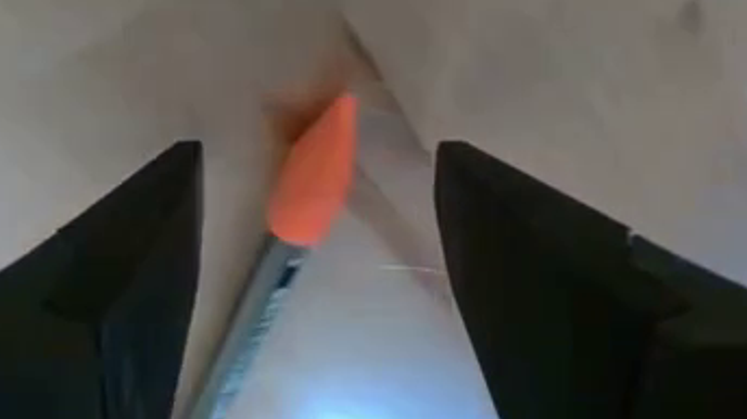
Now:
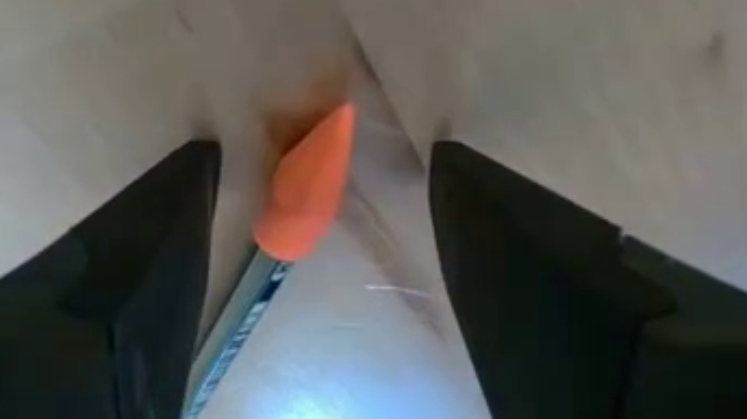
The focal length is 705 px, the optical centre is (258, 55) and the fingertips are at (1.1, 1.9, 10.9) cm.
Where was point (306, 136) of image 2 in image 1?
[312, 126]
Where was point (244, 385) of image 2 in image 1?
[273, 371]
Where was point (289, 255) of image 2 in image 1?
[304, 240]
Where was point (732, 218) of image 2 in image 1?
[717, 179]
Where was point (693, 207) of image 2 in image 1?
[681, 170]
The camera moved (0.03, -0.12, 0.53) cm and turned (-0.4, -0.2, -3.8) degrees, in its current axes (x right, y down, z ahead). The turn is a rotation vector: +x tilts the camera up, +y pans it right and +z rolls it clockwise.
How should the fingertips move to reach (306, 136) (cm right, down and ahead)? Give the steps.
Same point in image 1: (312, 126)
Lens distortion: small
Corrected for the turn = (312, 126) rotated by (0.4, 0.2, 3.8) degrees = (310, 125)
Shift in y = 125 - 136 = -11 px
Pixels from centre = 125 - 55 = 70 px
Depth = (focal length * move down - pixels from centre * move ahead) / shift = (705 * (-0.12) - 70 * 0.53) / (-11) = (-84.6 - 37.1) / (-11) = -121.7 / (-11) = 11.1 cm
Right of the camera = (x - centre x) * depth / focal length = (306 - 258) * 11.1 / 705 = 0.8 cm
Down from the camera = (y - centre y) * depth / focal length = (136 - 55) * 11.1 / 705 = 1.3 cm
Offset = (right, down, depth) - fingertips = (0.8, 1.3, 11.1) - (1.1, 1.9, 10.9) = (-0.3, -0.6, 0.2) cm
Between the fingers? yes
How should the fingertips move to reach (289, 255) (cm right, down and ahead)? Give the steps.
Same point in image 1: (304, 240)
Lens distortion: small
Corrected for the turn = (304, 240) rotated by (0.4, 0.2, 3.8) degrees = (294, 238)
Shift in y = 238 - 255 = -17 px
Pixels from centre = 238 - 55 = 183 px
Depth = (focal length * move down - pixels from centre * move ahead) / shift = (705 * (-0.12) - 183 * 0.53) / (-17) = (-84.6 - 96.99) / (-17) = -181.59 / (-17) = 10.7 cm
Right of the camera = (x - centre x) * depth / focal length = (289 - 258) * 10.7 / 705 = 0.5 cm
Down from the camera = (y - centre y) * depth / focal length = (255 - 55) * 10.7 / 705 = 3.0 cm
Offset = (right, down, depth) - fingertips = (0.5, 3.0, 10.7) - (1.1, 1.9, 10.9) = (-0.6, 1.1, -0.2) cm
Between the fingers? maybe
